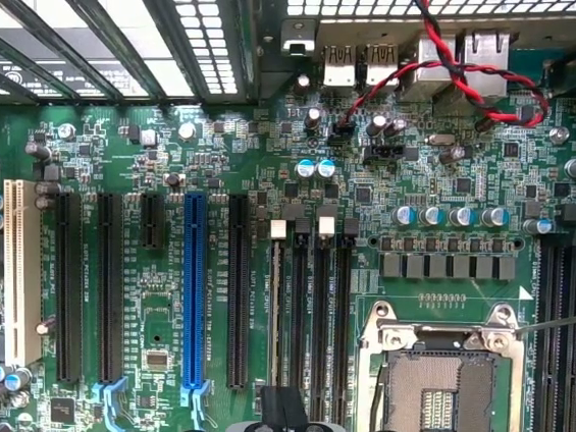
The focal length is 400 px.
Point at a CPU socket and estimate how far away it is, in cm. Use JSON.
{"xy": [443, 391], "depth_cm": 18.8}
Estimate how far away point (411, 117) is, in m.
0.185
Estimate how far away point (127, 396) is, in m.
0.197
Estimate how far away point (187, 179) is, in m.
0.191
